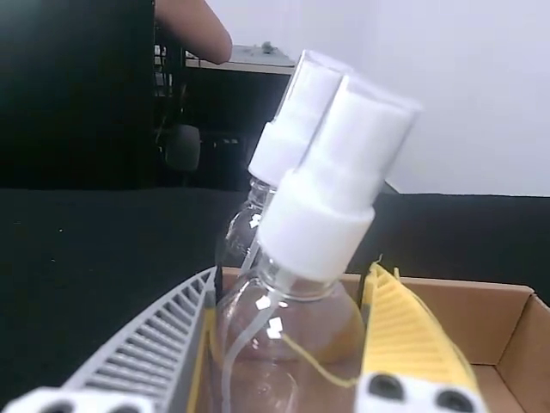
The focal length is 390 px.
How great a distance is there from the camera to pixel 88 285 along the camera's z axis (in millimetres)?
253

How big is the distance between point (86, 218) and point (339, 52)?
148.5cm

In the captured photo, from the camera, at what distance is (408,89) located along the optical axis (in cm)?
125.7

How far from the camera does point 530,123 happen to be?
816 millimetres

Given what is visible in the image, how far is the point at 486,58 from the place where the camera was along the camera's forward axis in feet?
3.07

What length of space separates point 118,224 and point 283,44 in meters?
1.61

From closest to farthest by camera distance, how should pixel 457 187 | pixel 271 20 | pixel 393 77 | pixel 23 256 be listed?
pixel 23 256, pixel 457 187, pixel 393 77, pixel 271 20

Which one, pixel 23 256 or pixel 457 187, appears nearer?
pixel 23 256

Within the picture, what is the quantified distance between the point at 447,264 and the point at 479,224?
0.10 metres

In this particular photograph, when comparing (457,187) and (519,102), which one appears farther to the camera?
(457,187)

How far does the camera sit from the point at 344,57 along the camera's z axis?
158.5 centimetres

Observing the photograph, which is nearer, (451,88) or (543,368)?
(543,368)

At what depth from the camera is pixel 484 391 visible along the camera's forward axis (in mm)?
204

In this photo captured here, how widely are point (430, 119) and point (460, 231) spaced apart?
0.88m

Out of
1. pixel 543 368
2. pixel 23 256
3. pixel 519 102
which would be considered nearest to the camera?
pixel 543 368

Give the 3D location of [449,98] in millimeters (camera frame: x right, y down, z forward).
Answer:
(502, -282, 1073)

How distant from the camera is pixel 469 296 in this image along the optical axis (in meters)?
0.20

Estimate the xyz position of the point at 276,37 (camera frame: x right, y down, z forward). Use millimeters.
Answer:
(50, -736, 1757)

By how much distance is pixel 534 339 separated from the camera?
19.7 centimetres

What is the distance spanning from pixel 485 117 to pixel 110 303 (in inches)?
38.31

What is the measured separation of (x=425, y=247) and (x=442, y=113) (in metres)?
0.89

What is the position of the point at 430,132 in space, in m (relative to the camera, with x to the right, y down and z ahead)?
(0.486, -0.202, 1.149)

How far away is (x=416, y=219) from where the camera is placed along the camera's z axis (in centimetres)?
38.4
